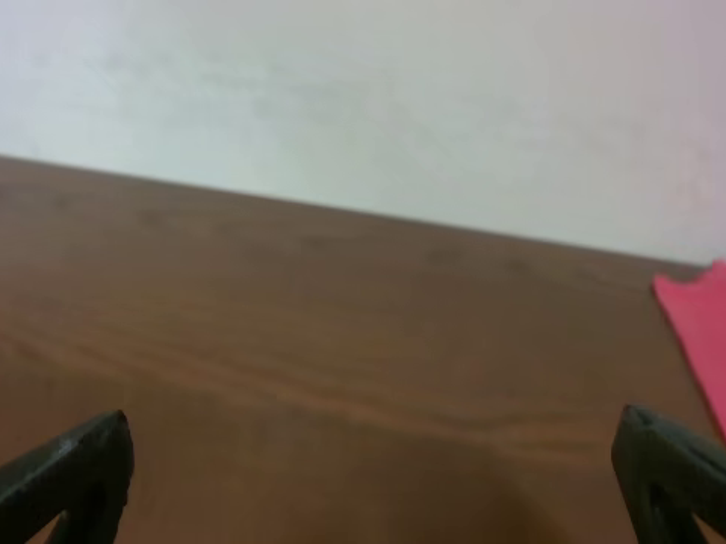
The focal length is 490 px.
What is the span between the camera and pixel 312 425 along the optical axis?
319 mm

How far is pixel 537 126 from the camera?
21.14 inches

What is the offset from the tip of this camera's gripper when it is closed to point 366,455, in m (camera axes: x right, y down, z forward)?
(0.001, 0.079, 0.208)

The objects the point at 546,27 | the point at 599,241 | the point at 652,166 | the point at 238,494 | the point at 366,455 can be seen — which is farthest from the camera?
the point at 599,241

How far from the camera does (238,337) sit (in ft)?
1.274

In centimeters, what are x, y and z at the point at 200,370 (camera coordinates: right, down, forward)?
(-11.6, 7.1, 35.3)

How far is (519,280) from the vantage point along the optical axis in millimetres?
512

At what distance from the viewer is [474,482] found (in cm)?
29.3

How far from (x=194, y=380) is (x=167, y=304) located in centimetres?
10.0

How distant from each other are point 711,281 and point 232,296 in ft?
1.712

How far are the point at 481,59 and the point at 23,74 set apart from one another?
0.566 metres

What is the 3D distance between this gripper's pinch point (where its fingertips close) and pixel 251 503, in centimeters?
20.5

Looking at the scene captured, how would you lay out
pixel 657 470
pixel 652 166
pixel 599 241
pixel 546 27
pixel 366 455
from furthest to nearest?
1. pixel 599 241
2. pixel 652 166
3. pixel 546 27
4. pixel 366 455
5. pixel 657 470

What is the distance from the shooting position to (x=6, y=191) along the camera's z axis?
583mm

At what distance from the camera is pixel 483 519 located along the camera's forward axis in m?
0.273

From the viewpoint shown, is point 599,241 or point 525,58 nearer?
point 525,58

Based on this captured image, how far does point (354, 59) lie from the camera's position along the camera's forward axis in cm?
53.6

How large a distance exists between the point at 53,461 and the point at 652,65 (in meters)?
0.596

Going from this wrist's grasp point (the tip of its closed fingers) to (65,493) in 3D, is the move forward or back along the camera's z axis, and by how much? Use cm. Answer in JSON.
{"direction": "back", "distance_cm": 1.9}

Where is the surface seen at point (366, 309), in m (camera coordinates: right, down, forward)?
(0.004, 0.033, 0.438)

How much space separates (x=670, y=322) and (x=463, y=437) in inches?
10.94

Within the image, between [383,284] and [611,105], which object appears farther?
[611,105]

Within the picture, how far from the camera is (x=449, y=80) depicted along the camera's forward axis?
52.9 centimetres

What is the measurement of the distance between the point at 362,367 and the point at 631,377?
0.716 feet

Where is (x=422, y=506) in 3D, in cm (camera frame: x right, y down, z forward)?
(3.4, 13.3, 27.6)

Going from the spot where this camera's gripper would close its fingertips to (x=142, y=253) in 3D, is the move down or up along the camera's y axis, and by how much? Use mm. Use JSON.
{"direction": "up", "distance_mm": 53}

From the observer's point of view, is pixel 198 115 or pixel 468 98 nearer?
pixel 468 98
